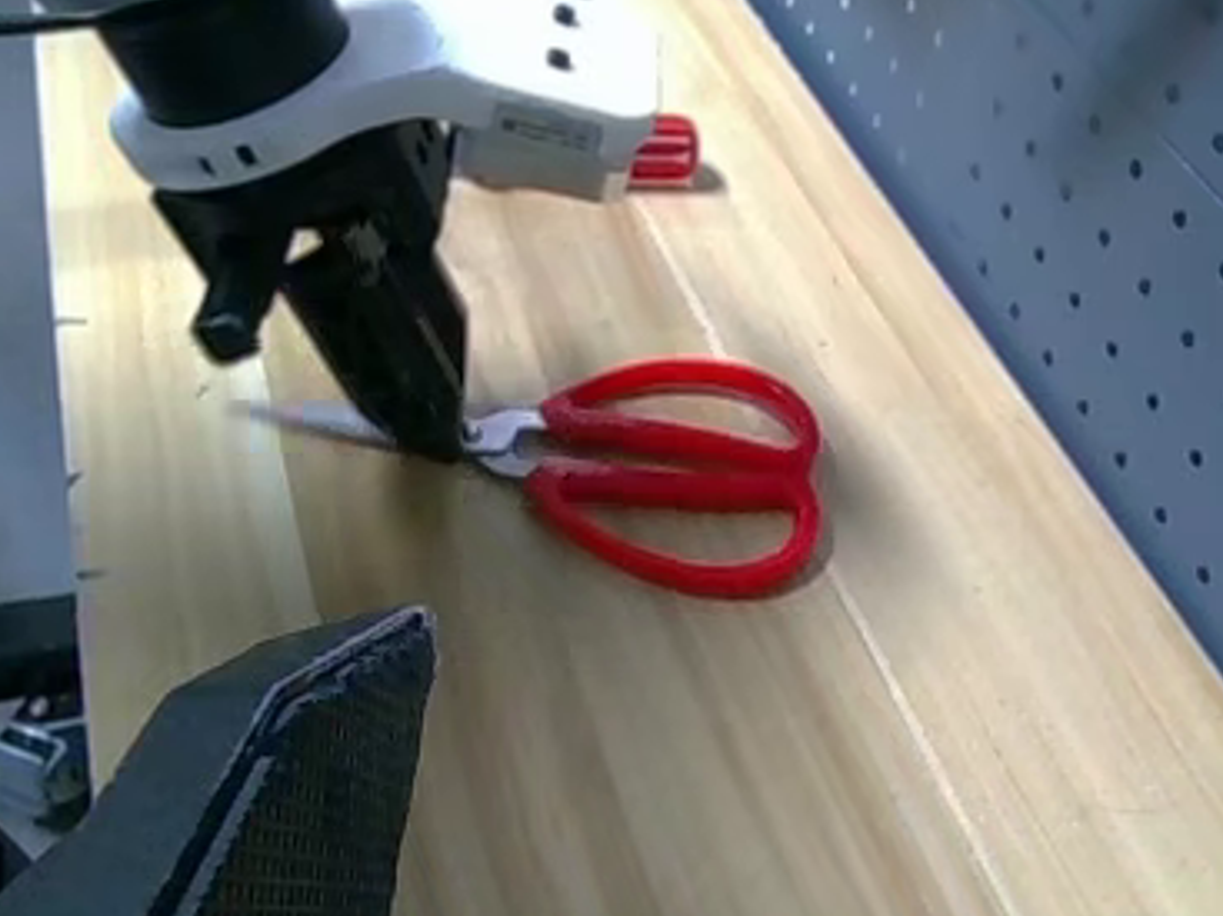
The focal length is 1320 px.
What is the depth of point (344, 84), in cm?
27.9
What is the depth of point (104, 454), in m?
0.355
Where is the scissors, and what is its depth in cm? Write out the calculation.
Position in the image: (624, 461)
Opposite edges: (504, 477), (811, 477)
Size in the image = 811 - 504 = 307 px
Real size ≈ 9.0 cm
Depth = focal length × real size / size in the image = 1320 × 9.0 / 307 = 38.7 cm
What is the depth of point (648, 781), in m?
0.318
